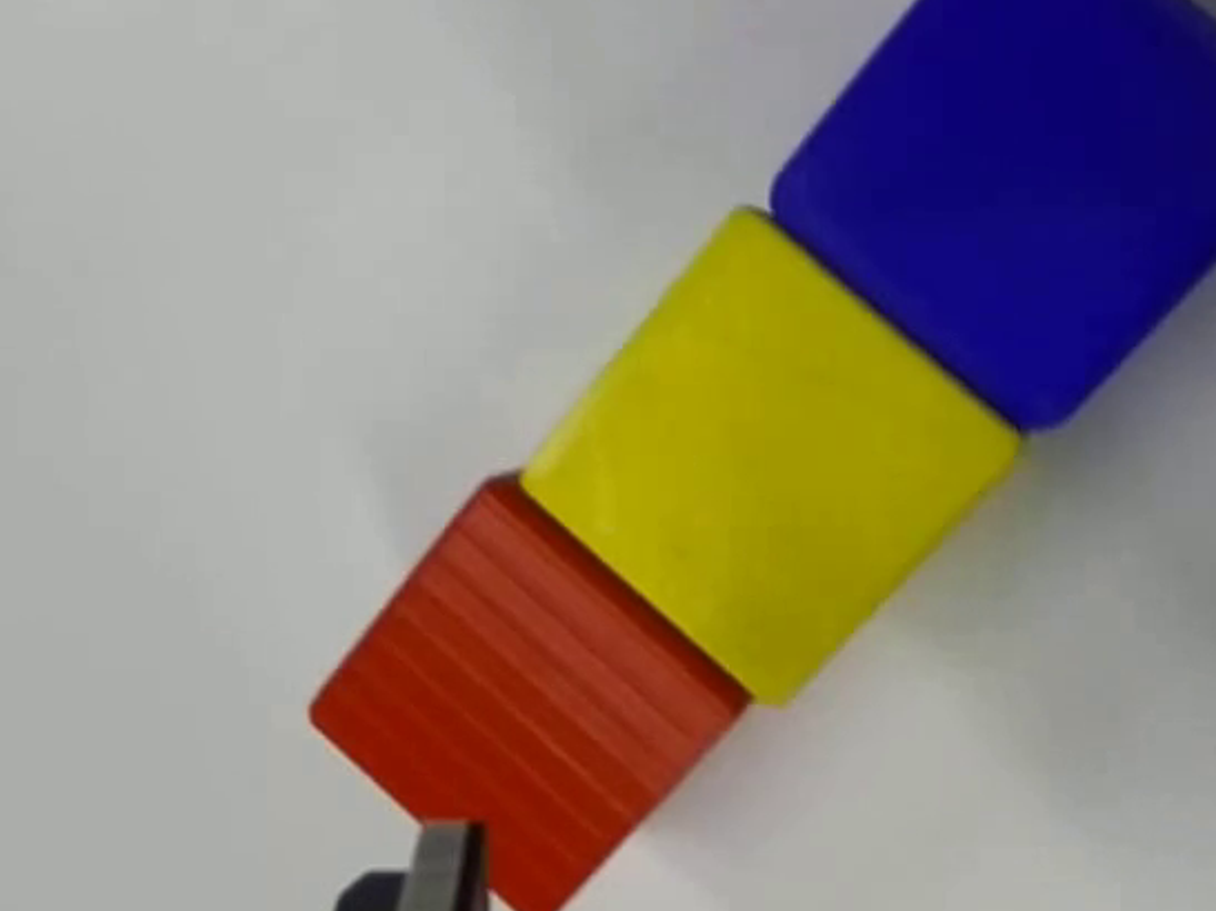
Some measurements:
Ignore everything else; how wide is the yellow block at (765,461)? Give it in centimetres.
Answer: 4.8
